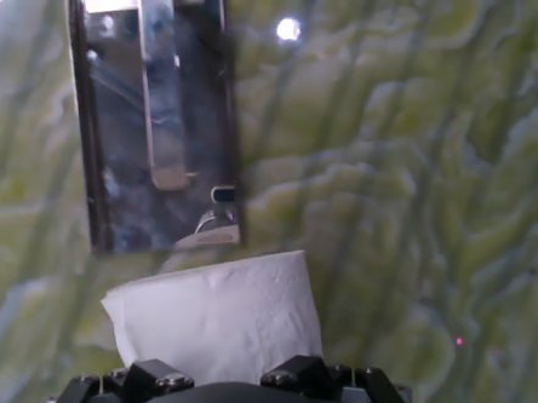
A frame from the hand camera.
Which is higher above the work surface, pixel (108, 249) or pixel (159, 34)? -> Pixel (159, 34)
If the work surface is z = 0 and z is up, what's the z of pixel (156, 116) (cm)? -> 8.3cm
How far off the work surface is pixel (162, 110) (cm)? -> 8.4cm
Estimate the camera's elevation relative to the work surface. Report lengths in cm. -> 37.6cm
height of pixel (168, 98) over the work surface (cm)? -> 8.5cm
